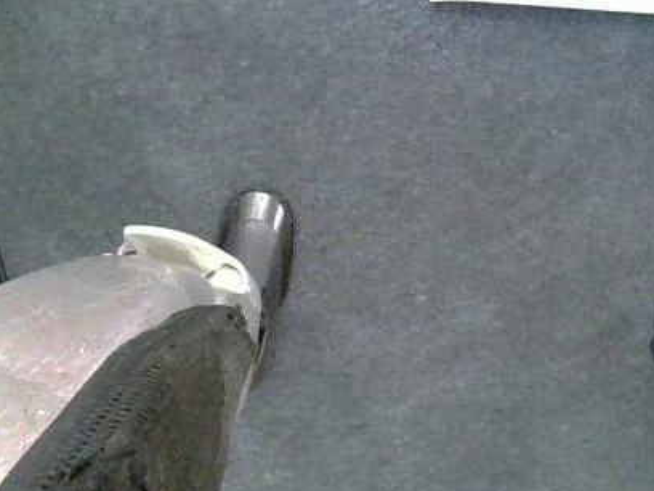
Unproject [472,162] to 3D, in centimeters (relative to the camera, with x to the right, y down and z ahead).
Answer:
(13.6, -7.7, 59.8)

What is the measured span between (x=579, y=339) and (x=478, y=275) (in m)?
0.126

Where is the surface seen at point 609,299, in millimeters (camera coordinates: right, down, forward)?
(281, 53, 622)

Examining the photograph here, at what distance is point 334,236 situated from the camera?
61.7 centimetres

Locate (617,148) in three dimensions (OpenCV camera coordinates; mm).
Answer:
(274, -91, 589)

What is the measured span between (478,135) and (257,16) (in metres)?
0.225

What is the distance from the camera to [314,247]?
620 millimetres

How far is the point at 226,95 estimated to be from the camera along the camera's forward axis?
1.951 ft

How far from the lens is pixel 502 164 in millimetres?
597

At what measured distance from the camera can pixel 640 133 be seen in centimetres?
58.6

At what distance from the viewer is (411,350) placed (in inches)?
25.24

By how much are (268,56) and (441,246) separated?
0.775 feet

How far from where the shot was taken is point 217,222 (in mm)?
619

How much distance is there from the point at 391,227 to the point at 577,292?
196 mm

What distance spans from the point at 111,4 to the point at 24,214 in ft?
0.675

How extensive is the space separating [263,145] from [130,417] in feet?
1.789

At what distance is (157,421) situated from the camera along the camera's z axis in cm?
7.1

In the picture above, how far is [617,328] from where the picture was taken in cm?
62.8
